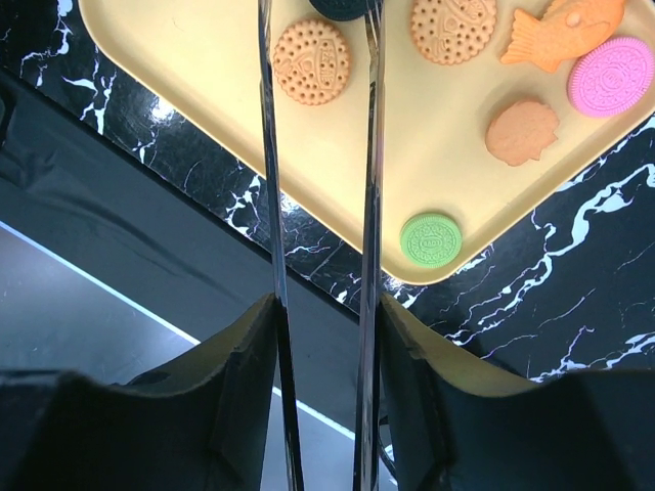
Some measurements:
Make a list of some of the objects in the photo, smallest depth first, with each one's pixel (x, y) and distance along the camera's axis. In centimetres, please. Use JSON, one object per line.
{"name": "orange fish-shaped cookie", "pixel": [569, 29], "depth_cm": 21.6}
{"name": "brown round cookie", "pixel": [445, 32], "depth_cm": 22.6}
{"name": "pink round cookie", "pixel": [608, 81], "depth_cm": 23.3}
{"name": "brown round cookie", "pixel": [311, 61], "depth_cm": 24.1}
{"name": "brown round cookie", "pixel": [520, 133], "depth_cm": 24.7}
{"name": "beige tray", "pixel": [201, 56], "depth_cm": 25.4}
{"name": "green round cookie", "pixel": [429, 239], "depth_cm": 29.8}

